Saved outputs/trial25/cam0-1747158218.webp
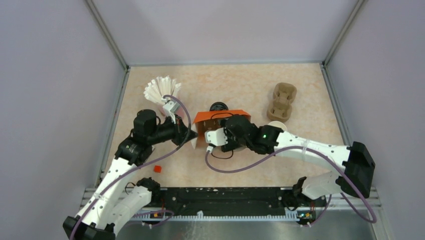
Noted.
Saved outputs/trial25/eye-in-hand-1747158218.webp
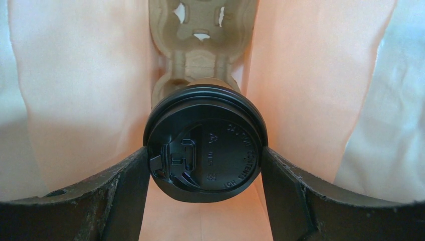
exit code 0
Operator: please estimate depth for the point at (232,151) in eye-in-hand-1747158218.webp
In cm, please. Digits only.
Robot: 13.6
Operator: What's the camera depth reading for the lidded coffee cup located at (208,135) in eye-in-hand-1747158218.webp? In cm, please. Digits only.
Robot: 13.2
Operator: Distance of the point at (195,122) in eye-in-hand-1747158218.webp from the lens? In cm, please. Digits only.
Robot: 12.9
